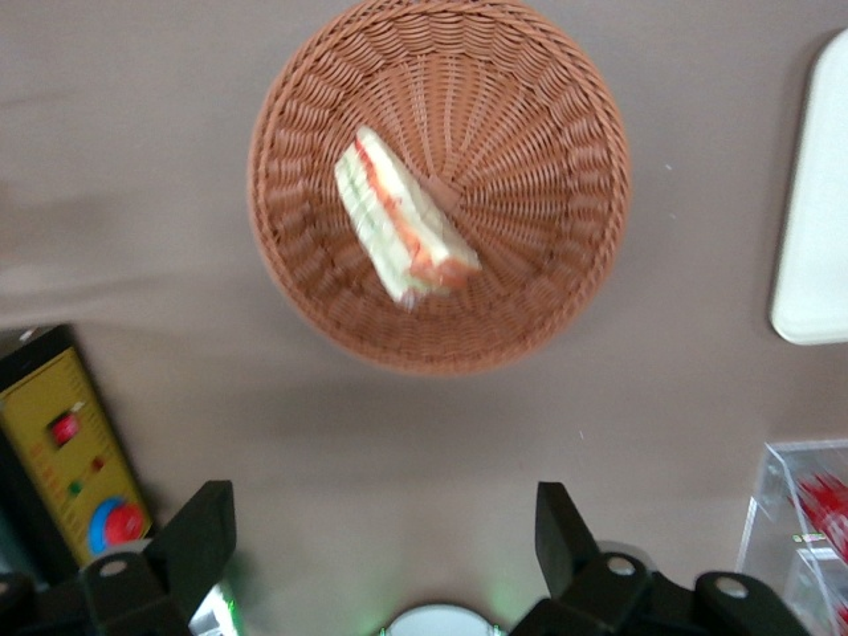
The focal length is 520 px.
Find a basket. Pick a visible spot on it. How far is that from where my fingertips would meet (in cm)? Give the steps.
Where the fingertips would meet: at (389, 489), depth: about 16.3 cm
Basket: at (498, 113), depth: about 40.5 cm
Ahead = object depth - fingertip depth = 40.5 - 16.3 = 24.2 cm
Right of the fingertips: about 6.8 cm
Down from the fingertips: about -22.0 cm
Distance = sqrt(ahead^2 + right^2 + down^2) = sqrt(24.2^2 + 6.8^2 + (-22.0)^2) = 33.4 cm
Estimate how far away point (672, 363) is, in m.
0.504
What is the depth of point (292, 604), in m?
0.653
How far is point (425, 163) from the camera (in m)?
0.422
